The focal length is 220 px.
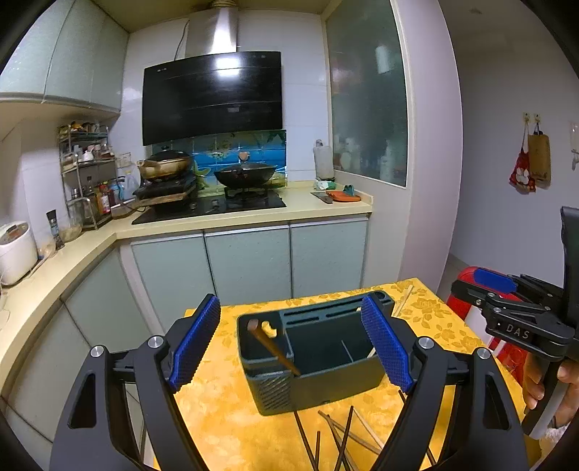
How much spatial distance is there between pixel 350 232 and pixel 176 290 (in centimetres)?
87.1

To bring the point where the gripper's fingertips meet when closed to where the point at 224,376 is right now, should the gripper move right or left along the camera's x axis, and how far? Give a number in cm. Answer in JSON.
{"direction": "left", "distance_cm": 11.7}

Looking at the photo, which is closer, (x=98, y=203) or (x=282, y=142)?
(x=98, y=203)

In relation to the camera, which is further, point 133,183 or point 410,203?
point 133,183

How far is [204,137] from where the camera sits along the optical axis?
1.210 meters

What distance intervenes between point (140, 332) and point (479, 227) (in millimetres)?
2633

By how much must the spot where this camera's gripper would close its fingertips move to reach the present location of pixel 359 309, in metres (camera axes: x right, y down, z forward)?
(0.092, 0.055, 0.141)

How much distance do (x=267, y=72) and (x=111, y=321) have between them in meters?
1.487

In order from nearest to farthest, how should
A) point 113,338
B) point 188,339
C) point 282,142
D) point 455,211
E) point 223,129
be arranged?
point 188,339 < point 113,338 < point 455,211 < point 223,129 < point 282,142

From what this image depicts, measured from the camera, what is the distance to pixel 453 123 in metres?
0.623

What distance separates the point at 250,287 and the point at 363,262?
0.578 meters

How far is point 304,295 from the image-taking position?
110.7 centimetres

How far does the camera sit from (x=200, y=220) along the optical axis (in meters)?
0.861

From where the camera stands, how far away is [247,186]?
106.9cm

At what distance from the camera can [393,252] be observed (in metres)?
0.856

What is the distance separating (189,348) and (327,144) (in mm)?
1512

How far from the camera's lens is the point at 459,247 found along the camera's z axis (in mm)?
1753

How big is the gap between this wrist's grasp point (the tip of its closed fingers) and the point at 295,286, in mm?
964

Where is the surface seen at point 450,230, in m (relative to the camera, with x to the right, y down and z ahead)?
(0.726, -0.044, 0.813)

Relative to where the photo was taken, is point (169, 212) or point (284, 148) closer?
point (169, 212)

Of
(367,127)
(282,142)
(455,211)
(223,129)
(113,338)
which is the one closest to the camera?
(113,338)

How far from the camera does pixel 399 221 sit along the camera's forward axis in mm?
798

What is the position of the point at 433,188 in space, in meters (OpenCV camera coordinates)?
(0.556, -0.199, 0.713)

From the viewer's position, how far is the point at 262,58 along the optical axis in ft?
3.198

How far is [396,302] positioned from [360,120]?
893mm

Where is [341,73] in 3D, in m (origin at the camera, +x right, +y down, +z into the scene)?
(0.314, -0.992, 1.025)

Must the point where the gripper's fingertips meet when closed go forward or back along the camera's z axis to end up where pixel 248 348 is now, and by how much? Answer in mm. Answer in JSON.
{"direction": "forward", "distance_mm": 118}
